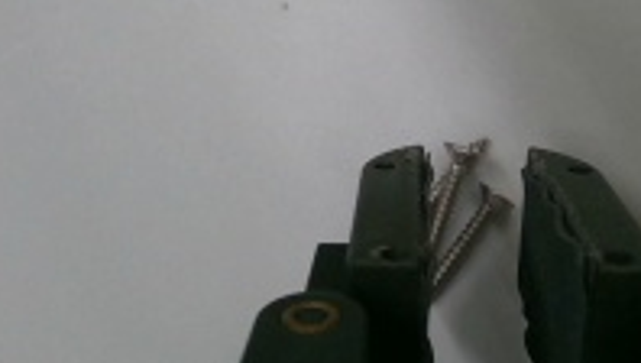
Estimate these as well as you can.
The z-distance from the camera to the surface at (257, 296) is 0.128m.
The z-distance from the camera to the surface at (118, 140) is 0.141m.
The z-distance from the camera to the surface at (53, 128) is 0.145m.
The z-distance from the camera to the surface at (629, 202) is 0.113m.
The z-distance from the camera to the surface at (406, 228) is 0.080m.
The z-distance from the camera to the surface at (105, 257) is 0.137m.
